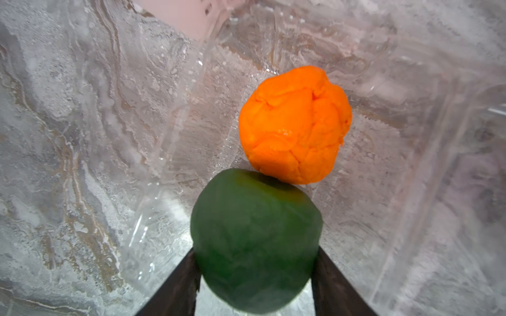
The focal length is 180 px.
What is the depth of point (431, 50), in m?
0.136
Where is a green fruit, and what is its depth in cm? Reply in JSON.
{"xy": [255, 225], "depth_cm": 7.2}
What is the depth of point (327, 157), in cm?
9.6
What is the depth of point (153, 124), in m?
0.161
